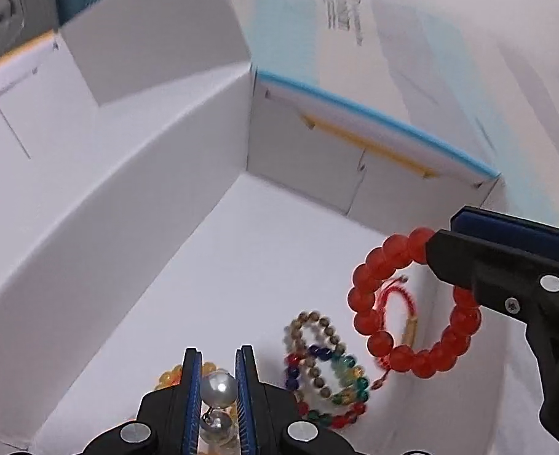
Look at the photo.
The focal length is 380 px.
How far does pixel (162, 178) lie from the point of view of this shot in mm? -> 247 millimeters.
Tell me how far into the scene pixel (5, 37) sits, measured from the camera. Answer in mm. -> 449 millimeters.
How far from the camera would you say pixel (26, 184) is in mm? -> 321 millimeters.
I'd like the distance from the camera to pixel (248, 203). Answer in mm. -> 363 millimeters.
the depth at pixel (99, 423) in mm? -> 208 millimeters.
